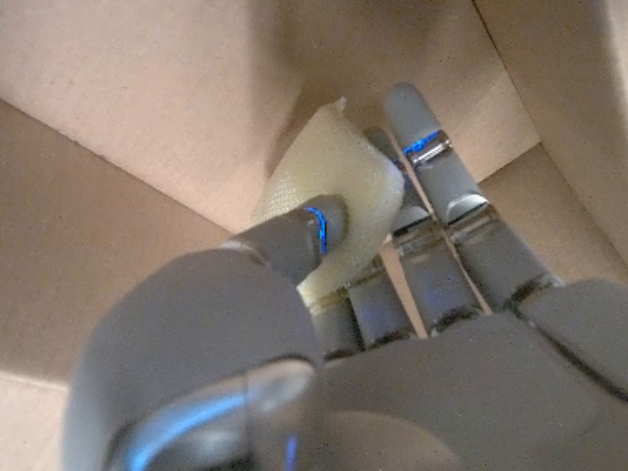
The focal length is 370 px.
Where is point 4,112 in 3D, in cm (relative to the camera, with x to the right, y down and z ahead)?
(-16.4, -6.0, 19.5)

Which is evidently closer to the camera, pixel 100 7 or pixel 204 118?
pixel 100 7

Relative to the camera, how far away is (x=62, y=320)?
0.168 meters

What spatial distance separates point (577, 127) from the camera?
0.131m

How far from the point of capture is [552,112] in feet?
0.520

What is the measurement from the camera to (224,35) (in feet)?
0.611

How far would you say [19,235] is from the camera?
0.171 metres

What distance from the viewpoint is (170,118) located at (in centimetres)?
21.5

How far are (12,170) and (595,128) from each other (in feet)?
0.805

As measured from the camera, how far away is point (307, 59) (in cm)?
19.9

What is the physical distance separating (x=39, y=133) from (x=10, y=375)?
0.123m

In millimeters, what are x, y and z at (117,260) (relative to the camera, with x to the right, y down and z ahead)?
(-109, 13, 203)

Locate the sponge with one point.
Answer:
(340, 150)

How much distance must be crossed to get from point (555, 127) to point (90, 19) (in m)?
0.220

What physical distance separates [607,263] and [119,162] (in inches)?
11.26

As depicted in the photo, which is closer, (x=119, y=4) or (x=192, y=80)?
(x=119, y=4)

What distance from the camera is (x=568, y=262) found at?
0.212 meters

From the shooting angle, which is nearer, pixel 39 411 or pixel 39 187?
pixel 39 411
